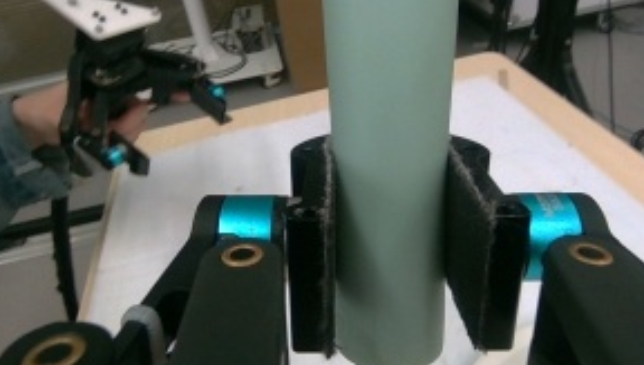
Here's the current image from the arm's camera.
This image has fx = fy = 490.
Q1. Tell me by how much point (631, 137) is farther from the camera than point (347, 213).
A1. roughly 4.8 ft

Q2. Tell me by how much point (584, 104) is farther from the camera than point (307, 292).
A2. roughly 4.4 ft

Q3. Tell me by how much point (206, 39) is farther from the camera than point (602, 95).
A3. roughly 1.6 ft

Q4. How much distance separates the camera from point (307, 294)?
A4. roughly 0.3 ft

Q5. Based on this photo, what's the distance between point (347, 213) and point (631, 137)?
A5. roughly 5.8 ft

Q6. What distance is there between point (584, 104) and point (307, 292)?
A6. roughly 5.1 ft

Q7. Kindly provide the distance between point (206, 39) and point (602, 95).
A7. roughly 5.6 ft

